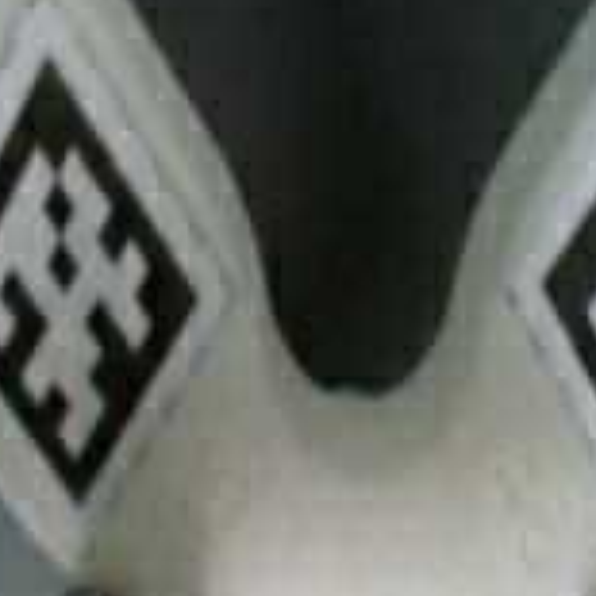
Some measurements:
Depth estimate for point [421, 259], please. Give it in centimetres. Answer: Its depth is about 12.4 centimetres.
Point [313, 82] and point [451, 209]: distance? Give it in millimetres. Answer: approx 31 millimetres
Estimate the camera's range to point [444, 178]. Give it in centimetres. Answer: Looks like 12.1 centimetres.
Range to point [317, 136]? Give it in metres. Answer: The depth is 0.120 metres.
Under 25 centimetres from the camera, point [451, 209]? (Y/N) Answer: Y
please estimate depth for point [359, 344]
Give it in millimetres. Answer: That's 127 millimetres.
